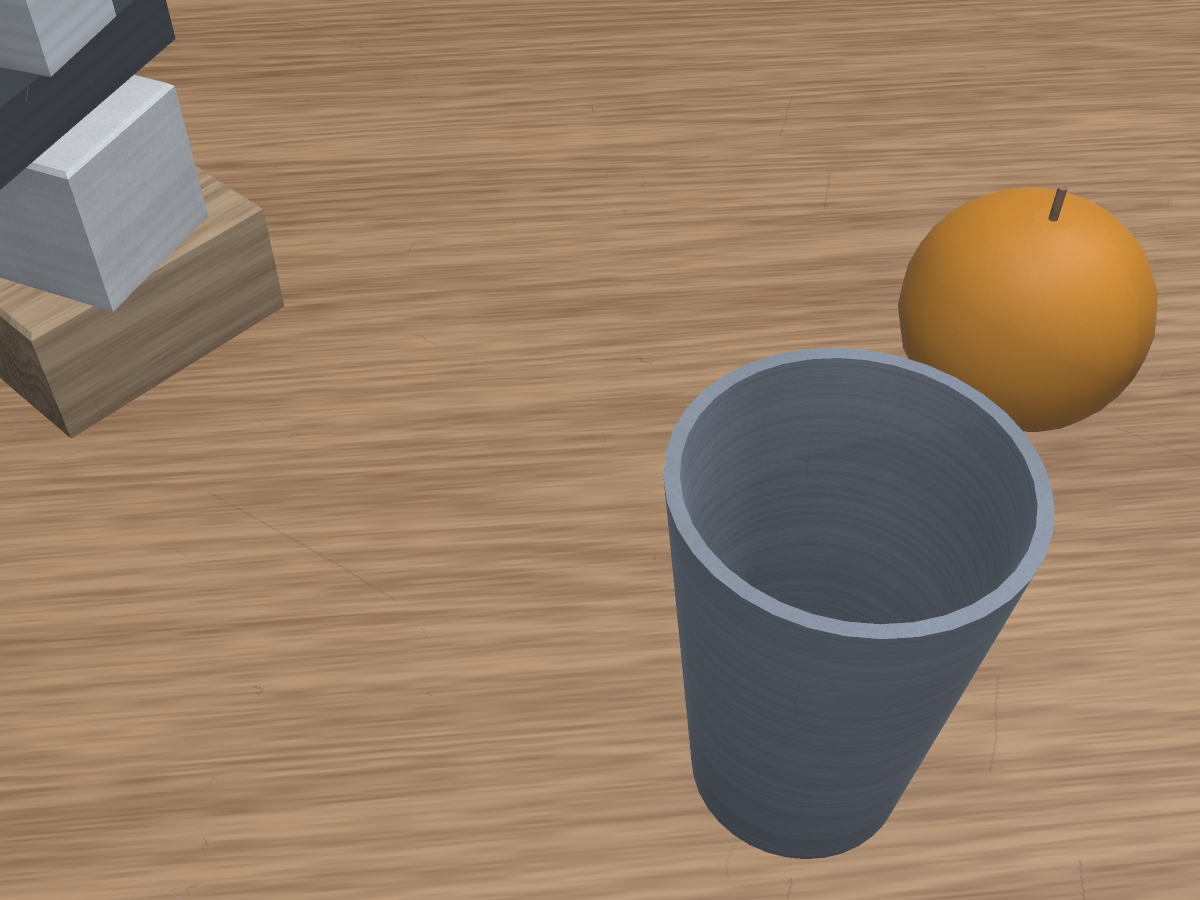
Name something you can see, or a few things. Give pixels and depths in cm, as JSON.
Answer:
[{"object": "block", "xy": [104, 200], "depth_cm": 35.0}]

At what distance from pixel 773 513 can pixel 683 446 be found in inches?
1.98

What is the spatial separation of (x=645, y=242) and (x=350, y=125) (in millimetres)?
128

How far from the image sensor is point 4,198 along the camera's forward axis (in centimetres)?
35.0

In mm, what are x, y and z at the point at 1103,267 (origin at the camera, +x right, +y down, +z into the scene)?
(132, -48, 353)

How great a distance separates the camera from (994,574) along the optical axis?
0.262 meters

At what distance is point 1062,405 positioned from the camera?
1.191 ft

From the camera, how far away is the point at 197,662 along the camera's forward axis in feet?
1.115

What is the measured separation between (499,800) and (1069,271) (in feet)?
0.647

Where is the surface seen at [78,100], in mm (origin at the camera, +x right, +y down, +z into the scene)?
(-134, -90, 347)

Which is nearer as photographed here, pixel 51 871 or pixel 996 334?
pixel 51 871

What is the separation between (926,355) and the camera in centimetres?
37.4

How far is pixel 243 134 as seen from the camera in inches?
19.59

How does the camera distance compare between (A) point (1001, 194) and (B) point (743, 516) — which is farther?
(A) point (1001, 194)

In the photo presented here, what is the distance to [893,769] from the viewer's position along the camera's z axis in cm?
27.2

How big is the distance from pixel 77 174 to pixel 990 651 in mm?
259

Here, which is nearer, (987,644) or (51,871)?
(987,644)

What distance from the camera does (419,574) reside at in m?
0.359
